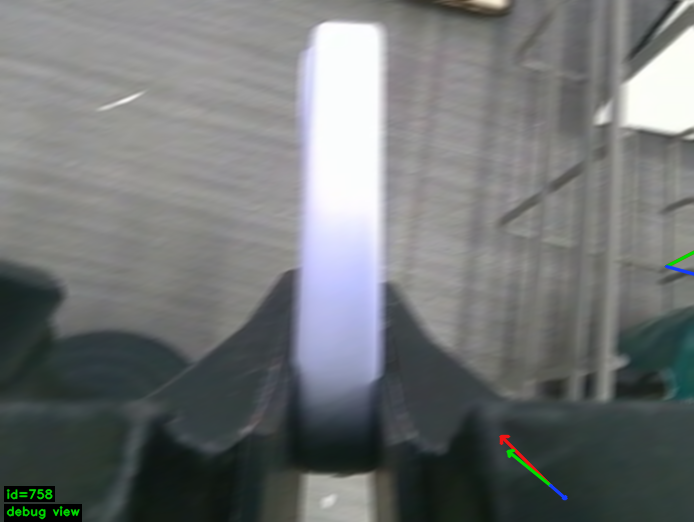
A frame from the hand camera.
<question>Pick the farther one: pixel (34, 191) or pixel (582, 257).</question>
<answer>The more distant is pixel (34, 191).</answer>
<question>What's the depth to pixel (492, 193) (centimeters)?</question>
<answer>About 41.6 cm from the camera.</answer>
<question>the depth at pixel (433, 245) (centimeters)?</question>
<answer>Depth: 39.9 cm.</answer>
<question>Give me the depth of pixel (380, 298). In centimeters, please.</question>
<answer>10.5 cm or so.</answer>
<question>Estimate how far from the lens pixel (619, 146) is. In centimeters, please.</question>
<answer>Roughly 25.5 cm from the viewpoint.</answer>
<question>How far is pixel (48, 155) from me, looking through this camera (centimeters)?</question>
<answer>36.0 cm or so.</answer>
